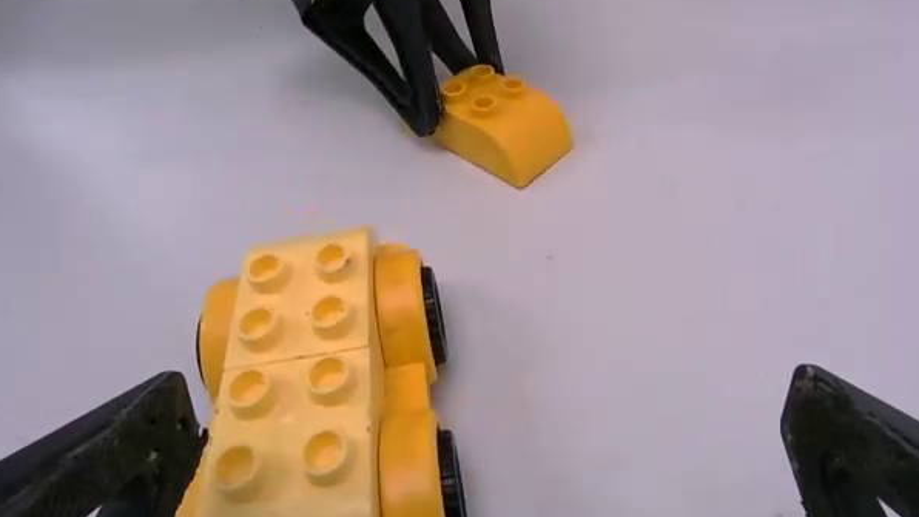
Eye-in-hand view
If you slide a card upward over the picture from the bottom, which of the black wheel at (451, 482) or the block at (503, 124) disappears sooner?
the black wheel

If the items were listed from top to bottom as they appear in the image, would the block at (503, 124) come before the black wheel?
yes

